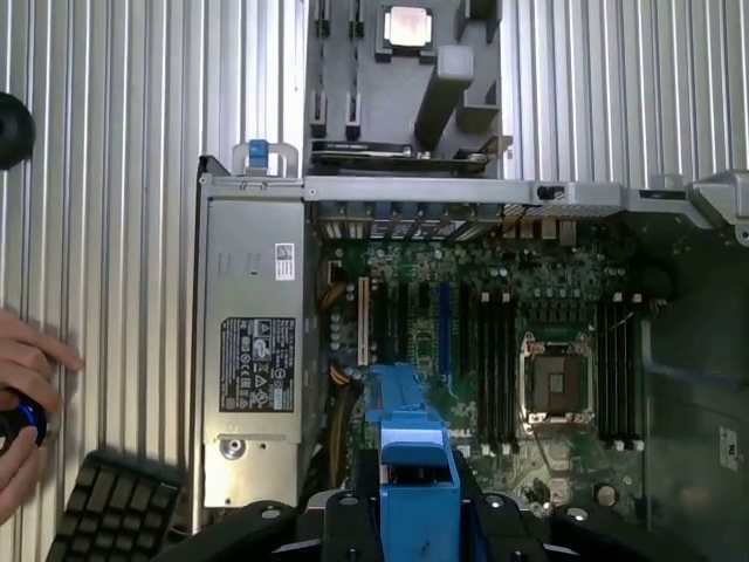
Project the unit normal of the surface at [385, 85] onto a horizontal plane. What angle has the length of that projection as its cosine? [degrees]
89
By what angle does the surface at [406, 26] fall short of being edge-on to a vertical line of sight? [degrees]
89
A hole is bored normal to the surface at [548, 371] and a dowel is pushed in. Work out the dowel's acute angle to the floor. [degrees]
87
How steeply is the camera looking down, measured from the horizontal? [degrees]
86
